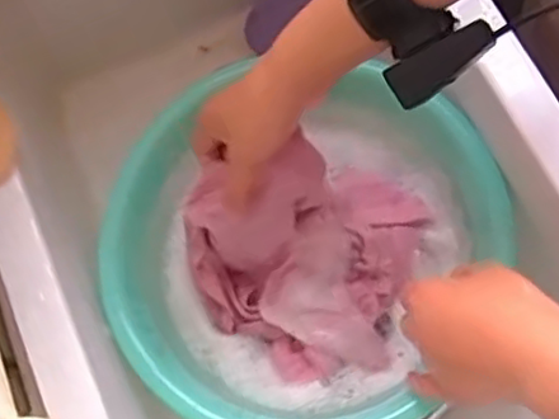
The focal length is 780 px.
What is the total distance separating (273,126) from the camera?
0.524 m

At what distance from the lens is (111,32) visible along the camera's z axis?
2.413 ft

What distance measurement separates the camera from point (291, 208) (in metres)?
0.616

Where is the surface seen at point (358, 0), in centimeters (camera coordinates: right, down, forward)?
(4.7, -12.3, 45.6)

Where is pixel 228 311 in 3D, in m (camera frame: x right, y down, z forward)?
(-0.043, 0.086, 0.666)

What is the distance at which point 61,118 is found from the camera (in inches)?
31.49

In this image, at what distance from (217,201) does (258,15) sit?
0.758ft

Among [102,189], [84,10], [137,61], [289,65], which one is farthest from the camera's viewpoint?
[102,189]

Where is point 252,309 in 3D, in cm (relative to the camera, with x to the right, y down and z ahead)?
(-2.3, 8.4, 66.4)

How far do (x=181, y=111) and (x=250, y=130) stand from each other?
0.137 metres

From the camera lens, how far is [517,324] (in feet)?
1.444

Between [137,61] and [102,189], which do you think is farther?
[102,189]

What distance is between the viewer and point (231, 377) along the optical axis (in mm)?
643

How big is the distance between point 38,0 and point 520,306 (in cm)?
46.3

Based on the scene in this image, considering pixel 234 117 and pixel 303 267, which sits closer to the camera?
pixel 234 117

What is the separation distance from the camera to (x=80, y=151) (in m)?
0.846

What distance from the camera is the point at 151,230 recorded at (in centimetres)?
65.3

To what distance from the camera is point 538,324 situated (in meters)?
0.434

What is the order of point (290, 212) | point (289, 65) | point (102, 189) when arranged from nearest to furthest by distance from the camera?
point (289, 65)
point (290, 212)
point (102, 189)

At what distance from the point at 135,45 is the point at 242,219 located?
0.253 m

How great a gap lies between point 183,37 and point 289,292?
301 millimetres

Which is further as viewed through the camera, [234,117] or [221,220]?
[221,220]

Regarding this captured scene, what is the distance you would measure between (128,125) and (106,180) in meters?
0.081
